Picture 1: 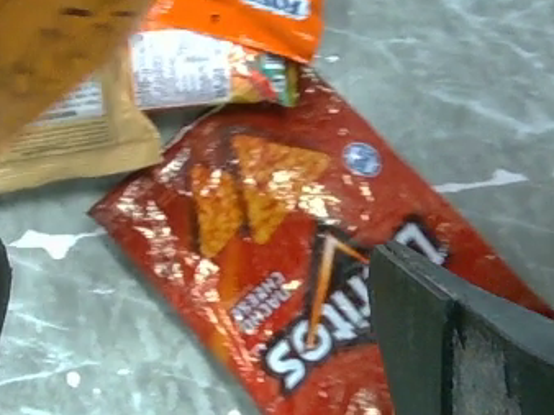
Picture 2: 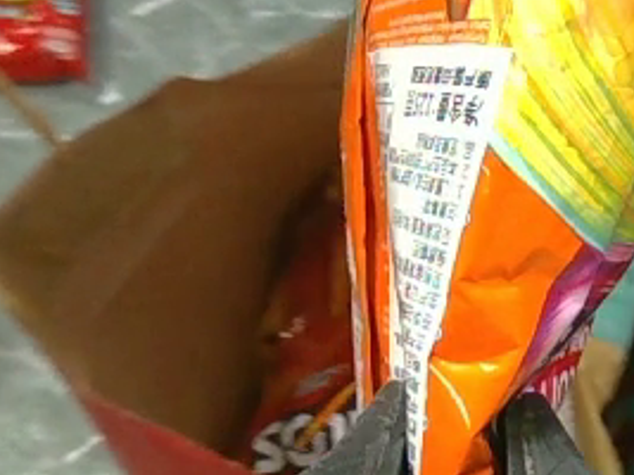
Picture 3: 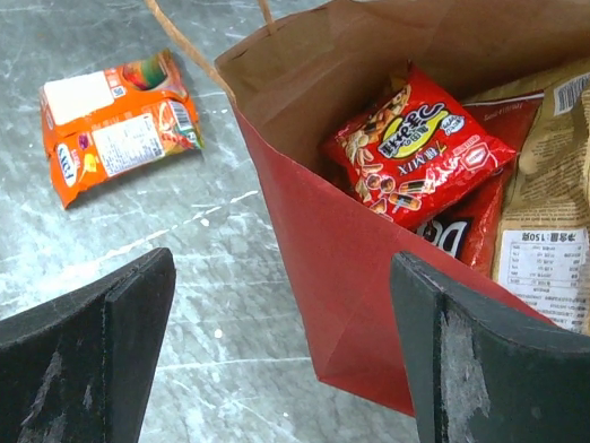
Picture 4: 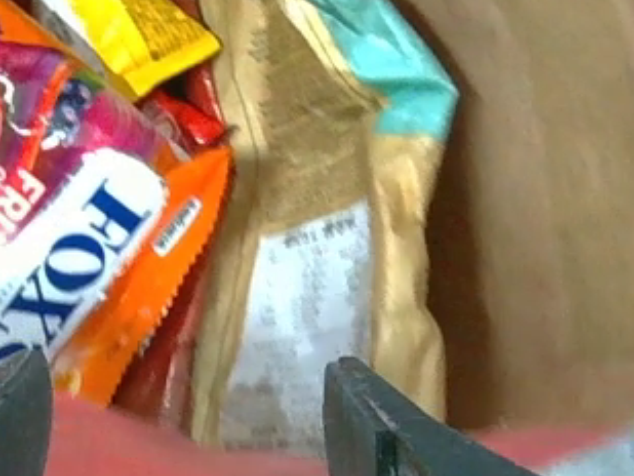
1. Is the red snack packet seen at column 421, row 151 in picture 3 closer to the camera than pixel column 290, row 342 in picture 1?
Yes
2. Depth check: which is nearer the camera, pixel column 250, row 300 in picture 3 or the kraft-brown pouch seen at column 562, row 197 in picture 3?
kraft-brown pouch seen at column 562, row 197 in picture 3
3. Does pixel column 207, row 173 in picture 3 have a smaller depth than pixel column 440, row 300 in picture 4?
No
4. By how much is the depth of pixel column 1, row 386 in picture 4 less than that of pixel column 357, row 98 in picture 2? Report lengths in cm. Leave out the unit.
3.1
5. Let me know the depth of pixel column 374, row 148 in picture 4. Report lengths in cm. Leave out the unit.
24.6
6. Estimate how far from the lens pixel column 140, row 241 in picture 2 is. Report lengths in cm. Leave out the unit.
41.0
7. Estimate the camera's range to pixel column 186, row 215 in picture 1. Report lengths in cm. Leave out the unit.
38.2
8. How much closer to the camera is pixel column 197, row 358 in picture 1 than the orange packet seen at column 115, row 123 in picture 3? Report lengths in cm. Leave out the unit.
6.9
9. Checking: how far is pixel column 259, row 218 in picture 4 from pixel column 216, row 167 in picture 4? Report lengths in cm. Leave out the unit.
2.6
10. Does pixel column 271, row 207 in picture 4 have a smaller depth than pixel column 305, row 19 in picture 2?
Yes
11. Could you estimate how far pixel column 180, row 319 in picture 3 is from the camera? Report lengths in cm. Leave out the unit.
43.7
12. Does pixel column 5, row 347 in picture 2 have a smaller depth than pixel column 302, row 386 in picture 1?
No
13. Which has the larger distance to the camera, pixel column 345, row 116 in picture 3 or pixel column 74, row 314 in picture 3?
pixel column 345, row 116 in picture 3
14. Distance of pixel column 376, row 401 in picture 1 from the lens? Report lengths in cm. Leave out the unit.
37.0
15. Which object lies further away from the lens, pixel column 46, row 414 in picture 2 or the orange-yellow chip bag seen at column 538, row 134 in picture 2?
pixel column 46, row 414 in picture 2
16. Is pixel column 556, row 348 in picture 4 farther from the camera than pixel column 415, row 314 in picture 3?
Yes
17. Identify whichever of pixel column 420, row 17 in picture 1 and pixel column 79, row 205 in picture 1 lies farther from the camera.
pixel column 420, row 17 in picture 1
